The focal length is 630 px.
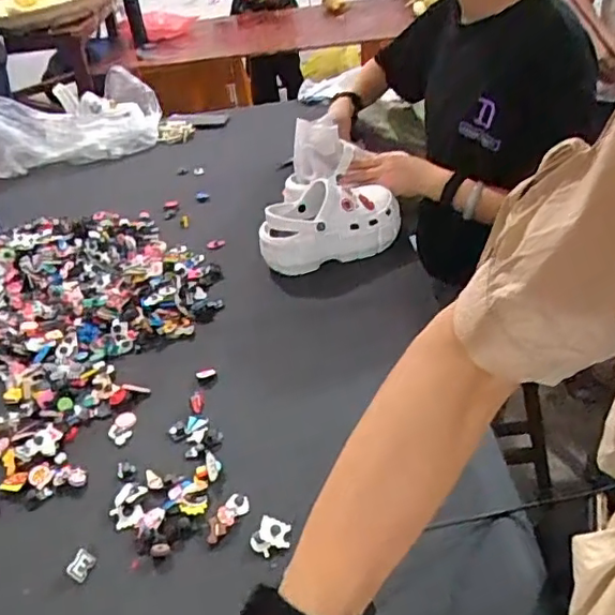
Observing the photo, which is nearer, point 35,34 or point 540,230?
point 540,230

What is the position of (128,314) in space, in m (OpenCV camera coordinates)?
(-0.272, 0.011, 0.960)

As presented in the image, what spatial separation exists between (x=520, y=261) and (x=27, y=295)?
3.032 ft

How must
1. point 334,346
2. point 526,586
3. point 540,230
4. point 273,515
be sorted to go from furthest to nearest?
point 334,346
point 273,515
point 526,586
point 540,230

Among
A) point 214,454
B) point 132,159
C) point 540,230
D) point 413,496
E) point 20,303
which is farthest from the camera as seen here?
point 132,159

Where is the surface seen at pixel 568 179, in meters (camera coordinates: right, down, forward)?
(0.131, -0.064, 0.319)

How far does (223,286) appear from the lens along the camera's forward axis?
3.362ft

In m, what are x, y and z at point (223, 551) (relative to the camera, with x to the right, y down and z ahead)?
(-0.084, 0.245, 0.635)

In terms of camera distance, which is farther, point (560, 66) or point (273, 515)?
point (560, 66)

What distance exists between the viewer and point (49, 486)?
2.353 ft

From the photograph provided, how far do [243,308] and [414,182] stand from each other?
0.364m

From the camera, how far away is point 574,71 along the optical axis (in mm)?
959

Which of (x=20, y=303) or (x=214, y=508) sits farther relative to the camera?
(x=20, y=303)

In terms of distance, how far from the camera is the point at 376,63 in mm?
1351

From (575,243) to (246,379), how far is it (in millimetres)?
589

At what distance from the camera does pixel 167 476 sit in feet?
2.339

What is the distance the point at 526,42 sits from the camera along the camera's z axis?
3.088ft

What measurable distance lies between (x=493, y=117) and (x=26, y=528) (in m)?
0.859

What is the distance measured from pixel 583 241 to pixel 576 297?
1.08 inches

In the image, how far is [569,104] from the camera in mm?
978

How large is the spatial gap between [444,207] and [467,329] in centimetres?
74.7

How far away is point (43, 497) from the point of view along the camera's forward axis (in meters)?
0.710

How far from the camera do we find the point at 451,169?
3.491 ft
